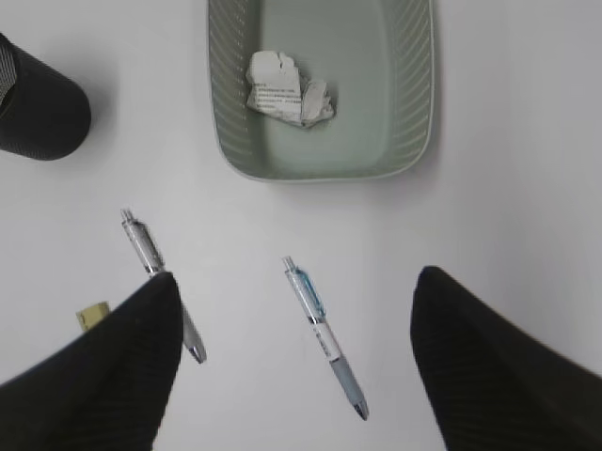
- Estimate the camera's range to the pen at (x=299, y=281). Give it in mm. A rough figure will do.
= 387
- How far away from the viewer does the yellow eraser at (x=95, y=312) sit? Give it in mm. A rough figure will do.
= 388
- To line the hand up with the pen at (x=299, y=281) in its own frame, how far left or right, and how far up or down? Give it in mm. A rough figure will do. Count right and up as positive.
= 5, -143
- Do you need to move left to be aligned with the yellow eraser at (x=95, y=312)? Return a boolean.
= true
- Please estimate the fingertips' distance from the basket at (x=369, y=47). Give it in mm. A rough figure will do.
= 326
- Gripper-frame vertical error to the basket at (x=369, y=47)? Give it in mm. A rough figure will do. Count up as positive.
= 34
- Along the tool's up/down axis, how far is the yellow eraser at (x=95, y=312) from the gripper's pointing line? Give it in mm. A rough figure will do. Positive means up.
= -167
